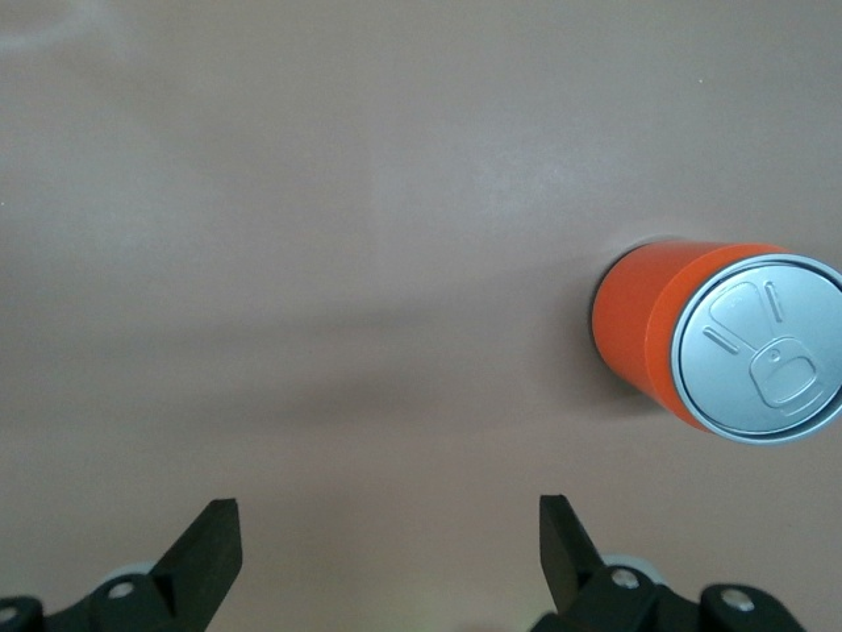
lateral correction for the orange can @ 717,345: Right.
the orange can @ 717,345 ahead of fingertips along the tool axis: 26 centimeters.
